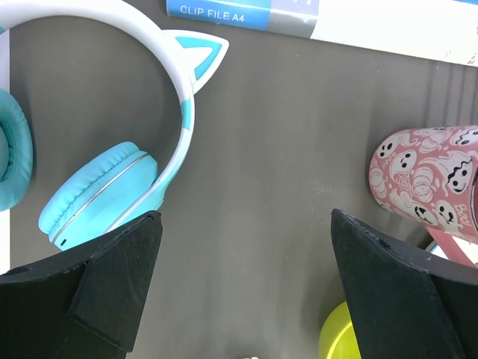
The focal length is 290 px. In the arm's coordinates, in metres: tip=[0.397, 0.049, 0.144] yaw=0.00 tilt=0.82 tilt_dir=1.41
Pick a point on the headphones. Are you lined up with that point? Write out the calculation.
Headphones: at (105, 194)
Where the gripper would land if lowered straight down: (223, 192)
Offset right in the picture ≈ -0.081 m
Offset up in the picture ≈ 0.008 m
Picture right, in the arm's axes = (cos(yaw), sin(yaw)) = (cos(0.00), sin(0.00)) = (1.000, 0.000)
Picture up, in the arm's axes = (-sin(yaw), cos(yaw)) = (0.000, 1.000)
Move = offset right × picture right + offset up × picture up = -0.081 × (1.000, 0.000) + 0.008 × (0.000, 1.000) = (-0.081, 0.008) m
Goal = tip + move = (0.397, 0.049) + (-0.081, 0.008) = (0.316, 0.057) m
Distance to move = √((-0.081)² + 0.008²) = 0.081 m
Lined up (within 0.02 m)? 0.081 ≥ 0.02, so no
